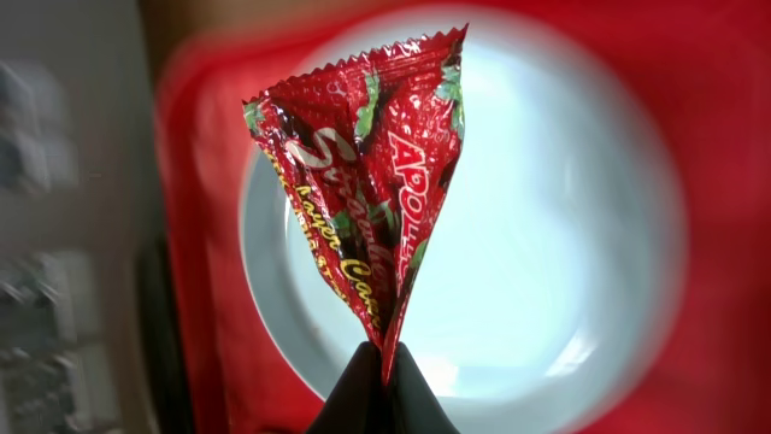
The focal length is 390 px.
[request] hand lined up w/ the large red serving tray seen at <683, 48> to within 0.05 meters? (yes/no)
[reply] no
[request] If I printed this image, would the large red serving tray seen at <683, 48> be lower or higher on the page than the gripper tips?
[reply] higher
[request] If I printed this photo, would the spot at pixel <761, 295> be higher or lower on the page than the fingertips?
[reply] higher
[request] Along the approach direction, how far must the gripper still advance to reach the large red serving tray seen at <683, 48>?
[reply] 6.2 centimeters
